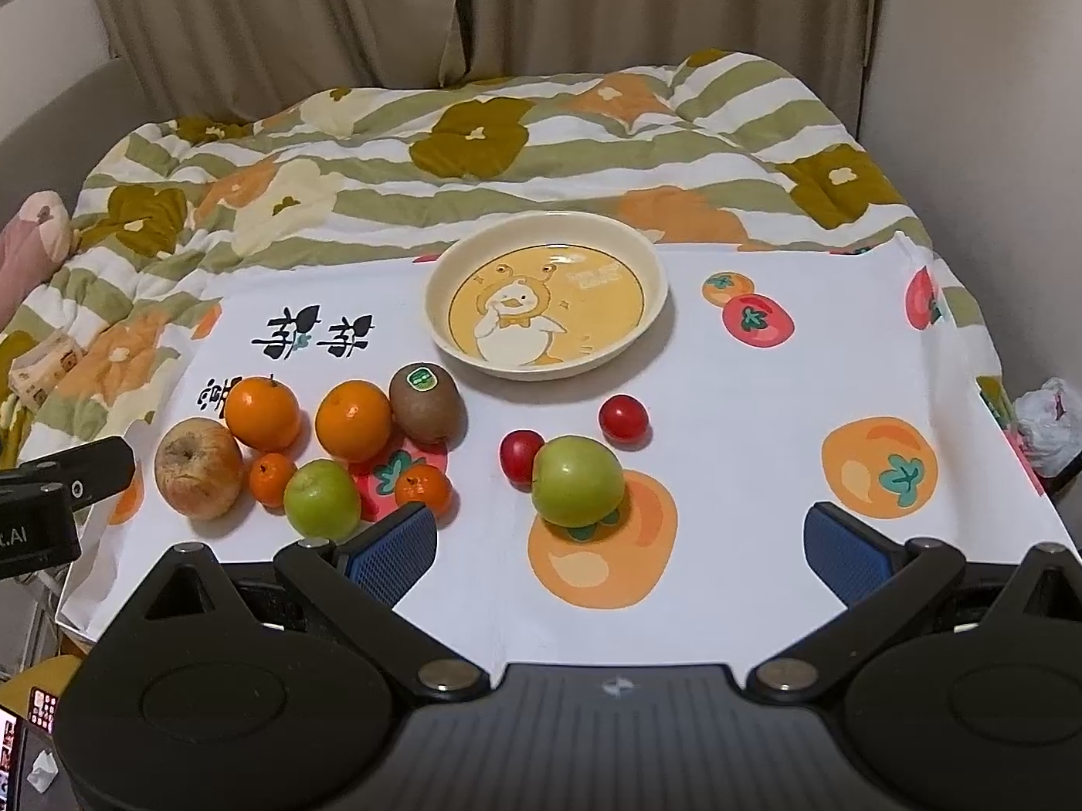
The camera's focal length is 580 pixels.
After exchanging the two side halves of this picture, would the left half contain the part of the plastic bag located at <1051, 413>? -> Yes.
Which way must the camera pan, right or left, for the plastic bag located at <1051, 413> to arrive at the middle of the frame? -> Right.
